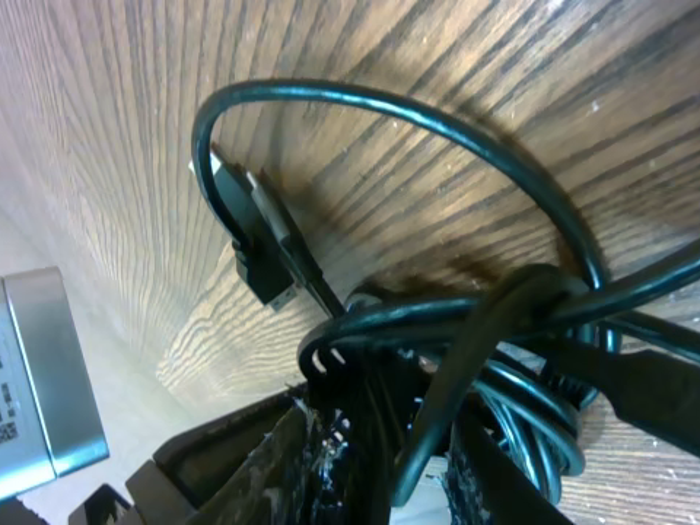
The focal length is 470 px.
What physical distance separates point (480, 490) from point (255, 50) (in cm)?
12.0

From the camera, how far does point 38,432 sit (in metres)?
0.099

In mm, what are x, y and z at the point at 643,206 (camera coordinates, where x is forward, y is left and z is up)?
(82, -54, 10)

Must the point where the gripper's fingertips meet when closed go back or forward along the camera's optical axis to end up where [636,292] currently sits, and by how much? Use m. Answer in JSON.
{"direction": "back", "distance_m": 0.022}

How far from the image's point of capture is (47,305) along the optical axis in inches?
4.06

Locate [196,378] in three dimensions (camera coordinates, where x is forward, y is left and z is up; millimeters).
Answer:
(530, 166, -126)

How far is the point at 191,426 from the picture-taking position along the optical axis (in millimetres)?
812

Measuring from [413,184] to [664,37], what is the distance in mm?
64

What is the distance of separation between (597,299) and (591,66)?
0.128ft

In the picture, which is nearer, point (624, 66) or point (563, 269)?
point (624, 66)

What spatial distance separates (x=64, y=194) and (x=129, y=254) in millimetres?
87

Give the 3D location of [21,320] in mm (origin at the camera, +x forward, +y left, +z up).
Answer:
(101, 66, -12)

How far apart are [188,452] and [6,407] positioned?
0.051 m

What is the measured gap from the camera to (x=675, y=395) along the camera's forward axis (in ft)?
0.215

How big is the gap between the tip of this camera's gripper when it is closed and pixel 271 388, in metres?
0.259

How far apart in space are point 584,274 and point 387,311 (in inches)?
1.73

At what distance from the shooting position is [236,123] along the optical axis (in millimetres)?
160

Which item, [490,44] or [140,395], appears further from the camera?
[140,395]

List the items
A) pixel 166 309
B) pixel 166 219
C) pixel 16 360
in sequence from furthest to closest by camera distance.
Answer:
pixel 166 309 > pixel 166 219 > pixel 16 360

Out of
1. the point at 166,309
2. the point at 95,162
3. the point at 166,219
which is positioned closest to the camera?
the point at 166,219

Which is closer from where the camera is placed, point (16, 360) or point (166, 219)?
point (16, 360)

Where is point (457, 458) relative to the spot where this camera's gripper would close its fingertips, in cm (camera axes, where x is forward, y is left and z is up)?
(-1.4, -1.0, 0.0)

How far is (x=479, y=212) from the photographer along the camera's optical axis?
0.362 ft

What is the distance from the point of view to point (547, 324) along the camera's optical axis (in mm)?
83

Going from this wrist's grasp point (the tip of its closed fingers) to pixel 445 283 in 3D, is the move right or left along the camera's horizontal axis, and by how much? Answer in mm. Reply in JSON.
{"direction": "right", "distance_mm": 19}

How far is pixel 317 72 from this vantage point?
120 millimetres

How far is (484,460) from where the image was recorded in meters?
0.070
